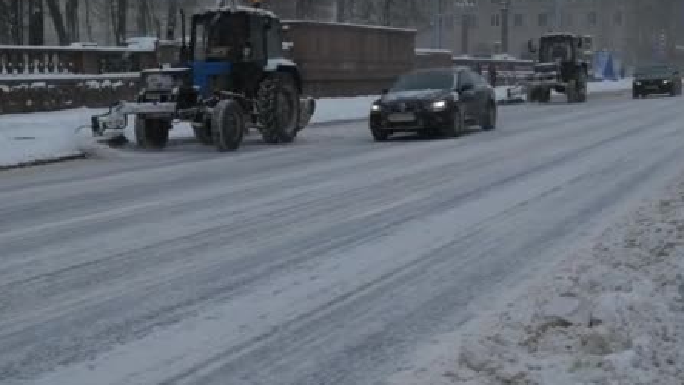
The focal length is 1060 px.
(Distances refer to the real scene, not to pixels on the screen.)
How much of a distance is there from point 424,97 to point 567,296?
14759 millimetres

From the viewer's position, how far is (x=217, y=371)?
5672 mm

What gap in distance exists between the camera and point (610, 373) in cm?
530

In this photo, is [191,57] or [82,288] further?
[191,57]

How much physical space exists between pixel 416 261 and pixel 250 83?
12.2 m

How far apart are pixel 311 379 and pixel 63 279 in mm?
3013

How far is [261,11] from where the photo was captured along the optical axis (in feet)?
66.5

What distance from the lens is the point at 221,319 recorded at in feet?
22.1

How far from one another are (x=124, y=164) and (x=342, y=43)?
22.7 m

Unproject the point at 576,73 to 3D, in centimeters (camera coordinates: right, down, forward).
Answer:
(945, -480, 4302)

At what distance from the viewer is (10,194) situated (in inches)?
531

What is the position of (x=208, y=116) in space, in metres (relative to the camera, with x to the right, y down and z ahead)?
(-2.46, -1.41, 19.43)

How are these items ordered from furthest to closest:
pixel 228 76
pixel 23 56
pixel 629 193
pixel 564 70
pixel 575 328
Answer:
1. pixel 564 70
2. pixel 23 56
3. pixel 228 76
4. pixel 629 193
5. pixel 575 328

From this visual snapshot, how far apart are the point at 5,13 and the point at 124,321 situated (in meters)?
47.9

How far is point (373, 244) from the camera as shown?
9.39 m

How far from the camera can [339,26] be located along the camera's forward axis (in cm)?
3941

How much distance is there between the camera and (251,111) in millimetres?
20742

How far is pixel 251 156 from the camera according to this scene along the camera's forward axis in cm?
1874

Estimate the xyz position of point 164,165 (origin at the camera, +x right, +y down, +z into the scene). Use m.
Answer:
(-2.93, -0.44, 17.33)

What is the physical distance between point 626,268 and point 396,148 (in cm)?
1197

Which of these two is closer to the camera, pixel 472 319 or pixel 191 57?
pixel 472 319

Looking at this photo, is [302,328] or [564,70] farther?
[564,70]

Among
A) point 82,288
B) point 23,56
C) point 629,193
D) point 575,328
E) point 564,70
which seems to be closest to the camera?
point 575,328
